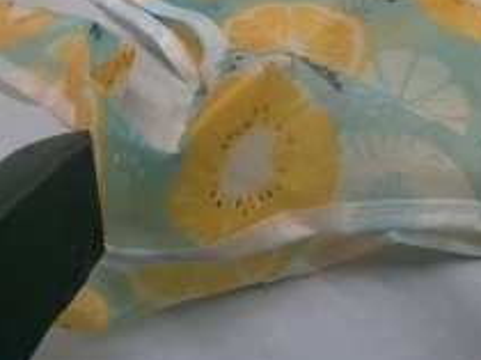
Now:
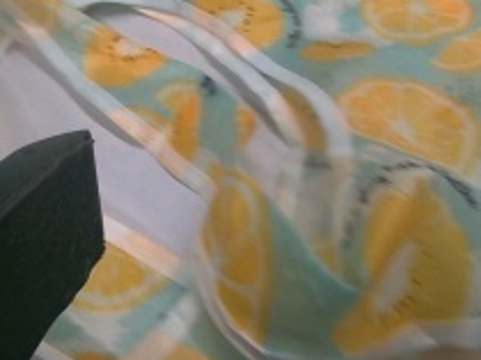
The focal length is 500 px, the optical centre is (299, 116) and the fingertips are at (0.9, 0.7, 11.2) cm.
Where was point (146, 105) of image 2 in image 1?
[37, 60]
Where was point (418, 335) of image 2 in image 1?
[290, 226]
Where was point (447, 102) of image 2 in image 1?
[339, 14]
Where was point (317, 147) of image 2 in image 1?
[203, 72]
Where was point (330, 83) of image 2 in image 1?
[217, 10]
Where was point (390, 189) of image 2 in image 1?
[235, 72]
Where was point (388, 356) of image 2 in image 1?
[258, 249]
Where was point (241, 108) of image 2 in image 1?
[123, 45]
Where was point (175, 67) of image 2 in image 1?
[64, 20]
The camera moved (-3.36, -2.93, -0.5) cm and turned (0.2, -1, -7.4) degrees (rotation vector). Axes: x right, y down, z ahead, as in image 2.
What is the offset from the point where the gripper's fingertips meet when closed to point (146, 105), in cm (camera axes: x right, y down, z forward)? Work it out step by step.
In image 1: (37, 60)
Lens distortion: small
Without the rotation = (37, 60) rotated by (-0.2, 1, 7.4) degrees = (57, 30)
Disparity in x = 57 - 146 = -89 px
Pixels from centre = 57 - 299 = -242 px
Depth = (focal length * move right - pixels from centre * move ahead) / disparity = (500 * (-3.36) - (-242) * (-0.5)) / (-89) = (-1680 - 121) / (-89) = -1801 / (-89) = 20.2 cm
Right of the camera = (x - centre x) * depth / focal length = (146 - 299) * 20.2 / 500 = -6.2 cm
Down from the camera = (y - centre y) * depth / focal length = (105 - 116) * 20.2 / 500 = -0.4 cm
From the fingertips = (right, down, depth) - fingertips = (-6.2, -0.4, 20.2) - (0.9, 0.7, 11.2) = (-7.1, -1.1, 9.0) cm
Between the fingers? no
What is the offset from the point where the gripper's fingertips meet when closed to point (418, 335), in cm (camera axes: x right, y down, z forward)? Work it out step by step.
In image 1: (290, 226)
Lens distortion: small
Without the rotation = (290, 226) rotated by (-0.2, 1, 7.4) degrees = (284, 226)
Disparity in x = 284 - 418 = -134 px
Pixels from centre = 284 - 299 = -15 px
Depth = (focal length * move right - pixels from centre * move ahead) / disparity = (500 * (-3.36) - (-15) * (-0.5)) / (-134) = (-1680 - 7.5) / (-134) = -1687.5 / (-134) = 12.6 cm
Right of the camera = (x - centre x) * depth / focal length = (418 - 299) * 12.6 / 500 = 3.0 cm
Down from the camera = (y - centre y) * depth / focal length = (335 - 116) * 12.6 / 500 = 5.5 cm
From the fingertips = (right, down, depth) - fingertips = (3.0, 5.5, 12.6) - (0.9, 0.7, 11.2) = (2.1, 4.8, 1.4) cm
Between the fingers? no
